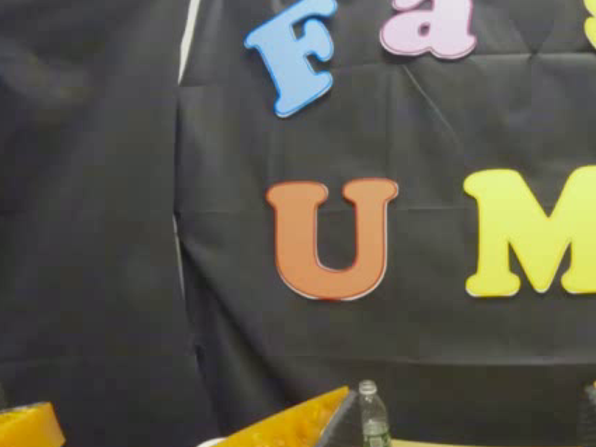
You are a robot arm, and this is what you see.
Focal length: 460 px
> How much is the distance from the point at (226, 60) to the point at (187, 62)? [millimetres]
Around 111 millimetres, point to point.
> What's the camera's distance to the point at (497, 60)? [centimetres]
90.6 centimetres or so.
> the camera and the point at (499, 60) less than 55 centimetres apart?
no
